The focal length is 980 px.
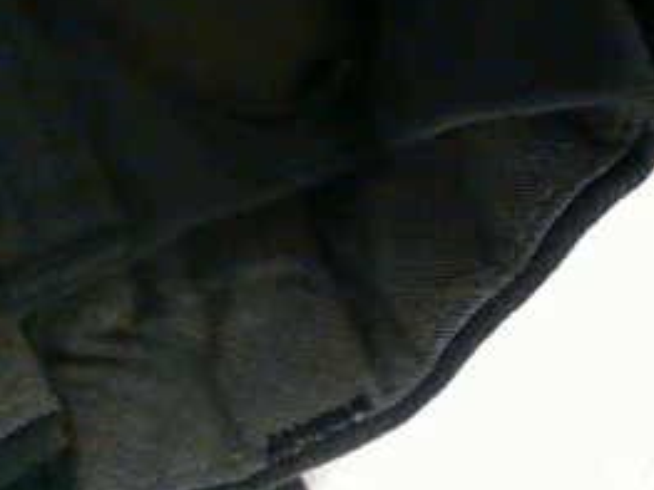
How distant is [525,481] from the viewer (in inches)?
11.77

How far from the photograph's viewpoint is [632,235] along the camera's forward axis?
481 mm

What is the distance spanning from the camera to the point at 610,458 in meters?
0.34

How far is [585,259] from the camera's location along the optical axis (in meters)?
0.42

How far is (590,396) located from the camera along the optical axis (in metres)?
0.36

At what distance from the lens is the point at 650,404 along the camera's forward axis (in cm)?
38.5
